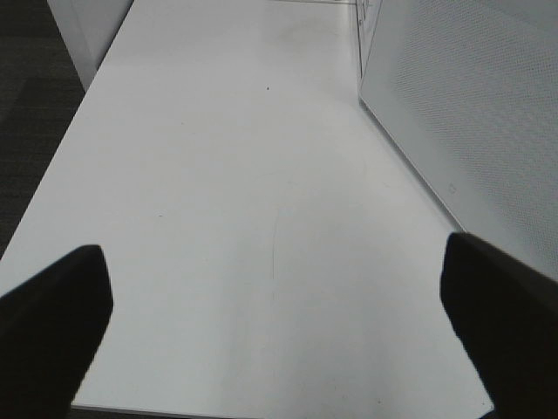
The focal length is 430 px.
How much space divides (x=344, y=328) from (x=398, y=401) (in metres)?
0.07

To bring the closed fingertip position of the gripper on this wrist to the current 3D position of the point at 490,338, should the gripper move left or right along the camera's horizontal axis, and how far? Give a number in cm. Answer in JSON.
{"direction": "right", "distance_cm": 5.0}

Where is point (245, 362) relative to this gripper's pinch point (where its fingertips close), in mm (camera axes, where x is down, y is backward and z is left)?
(107, -227, 26)

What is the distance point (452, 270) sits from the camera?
0.12 meters

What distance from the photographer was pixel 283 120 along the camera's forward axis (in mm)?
526

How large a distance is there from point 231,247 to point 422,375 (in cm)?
19.6

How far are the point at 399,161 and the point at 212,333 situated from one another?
0.904 feet

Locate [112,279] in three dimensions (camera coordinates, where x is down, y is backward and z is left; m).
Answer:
(0.080, -0.390, 0.148)

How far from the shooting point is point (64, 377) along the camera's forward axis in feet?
0.32

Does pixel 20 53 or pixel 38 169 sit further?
pixel 20 53

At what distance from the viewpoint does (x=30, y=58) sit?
1.82 m

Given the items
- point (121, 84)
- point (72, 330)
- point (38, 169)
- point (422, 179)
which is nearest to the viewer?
point (72, 330)

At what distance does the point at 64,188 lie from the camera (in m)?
0.45

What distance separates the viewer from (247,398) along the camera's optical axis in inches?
13.02

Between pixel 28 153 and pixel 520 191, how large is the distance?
1551mm

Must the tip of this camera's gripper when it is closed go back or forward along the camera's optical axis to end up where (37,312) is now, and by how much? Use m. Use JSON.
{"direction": "back", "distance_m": 0.032}

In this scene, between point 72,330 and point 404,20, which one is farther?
point 404,20

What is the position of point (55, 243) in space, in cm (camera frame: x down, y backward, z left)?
(5.1, -41.2, 21.1)

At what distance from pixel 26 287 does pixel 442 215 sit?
41.3cm

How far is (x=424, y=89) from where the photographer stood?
1.366 ft

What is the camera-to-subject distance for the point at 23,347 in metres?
0.08

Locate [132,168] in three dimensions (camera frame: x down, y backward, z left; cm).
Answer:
(-2.4, -47.3, 15.9)

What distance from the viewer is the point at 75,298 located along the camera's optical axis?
10.3 centimetres

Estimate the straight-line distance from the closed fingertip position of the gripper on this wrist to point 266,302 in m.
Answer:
0.27

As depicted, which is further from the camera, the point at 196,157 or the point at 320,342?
the point at 196,157

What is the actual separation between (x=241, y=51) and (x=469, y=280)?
22.02 inches

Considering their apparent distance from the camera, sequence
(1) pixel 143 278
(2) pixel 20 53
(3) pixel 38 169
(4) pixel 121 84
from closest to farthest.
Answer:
(1) pixel 143 278
(4) pixel 121 84
(3) pixel 38 169
(2) pixel 20 53
